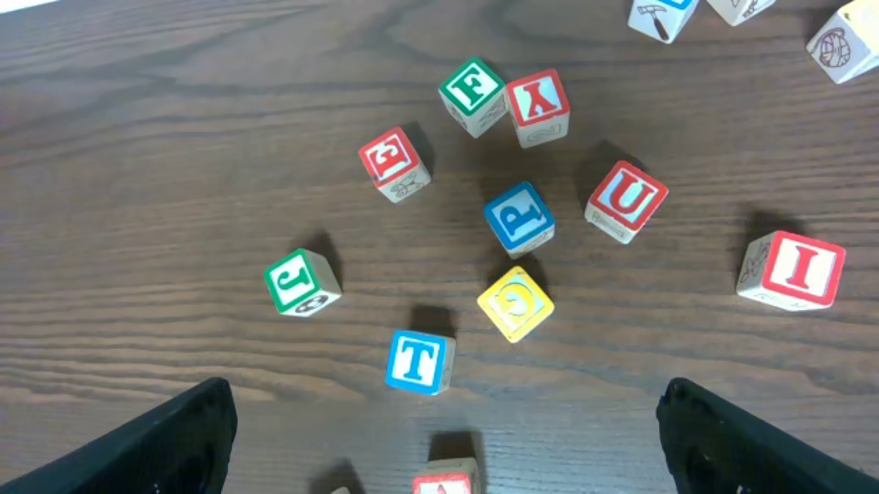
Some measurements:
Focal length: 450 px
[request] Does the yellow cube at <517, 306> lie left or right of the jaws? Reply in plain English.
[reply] It's right for the yellow cube at <517, 306>.
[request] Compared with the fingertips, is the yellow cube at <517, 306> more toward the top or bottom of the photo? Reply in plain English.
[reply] The yellow cube at <517, 306> is closer to the top edge than the fingertips.
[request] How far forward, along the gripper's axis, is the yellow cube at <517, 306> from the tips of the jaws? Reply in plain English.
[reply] Around 4.9 inches forward.
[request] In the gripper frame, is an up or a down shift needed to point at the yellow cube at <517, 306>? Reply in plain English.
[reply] For pointing at the yellow cube at <517, 306>, the required vertical shift in the end effector's frame is down.
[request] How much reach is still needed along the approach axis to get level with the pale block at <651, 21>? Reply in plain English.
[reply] The pale block at <651, 21>: 9.0 inches.
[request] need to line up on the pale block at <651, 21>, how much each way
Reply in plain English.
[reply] The offset is 4.9 inches right and 3.1 inches up.
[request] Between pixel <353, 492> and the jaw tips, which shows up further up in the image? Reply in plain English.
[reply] The jaw tips are further up in the image.
